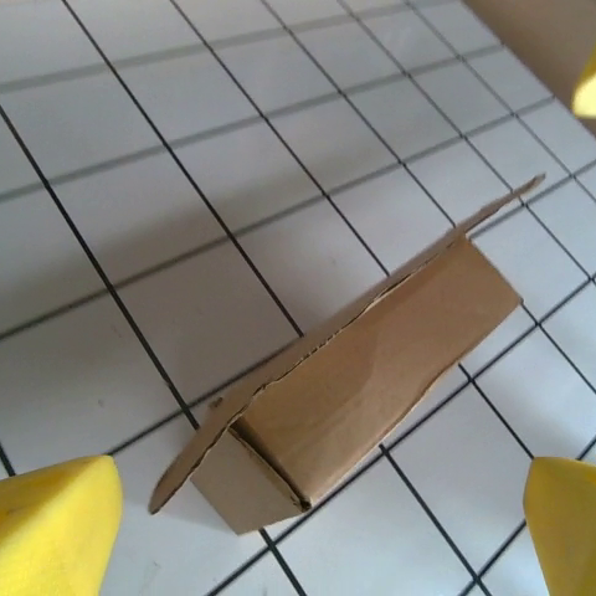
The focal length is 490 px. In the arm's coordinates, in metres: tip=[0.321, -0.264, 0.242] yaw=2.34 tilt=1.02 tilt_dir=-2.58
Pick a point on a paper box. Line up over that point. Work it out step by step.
Paper box: pixel (380, 373)
Going straight down, the gripper lands at: (195, 548)
Gap right in the image ≈ 0.051 m
Gap up in the image ≈ 0.057 m
Image right, in the arm's axes = (cos(yaw), sin(yaw)) = (cos(2.34), sin(2.34)) = (-0.696, 0.718)
Image up, in the arm's axes = (-sin(yaw), cos(yaw)) = (-0.718, -0.696)
Move = gap right × image right + gap up × image up = 0.051 × (-0.696, 0.718) + 0.057 × (-0.718, -0.696) = (-0.076, -0.003) m
Goal = tip + move = (0.321, -0.264) + (-0.076, -0.003) = (0.245, -0.267) m
Length of the move = √((-0.076)² + (-0.003)²) = 0.076 m
Lined up before the move (within 0.02 m)? 0.076 ≥ 0.02, so no
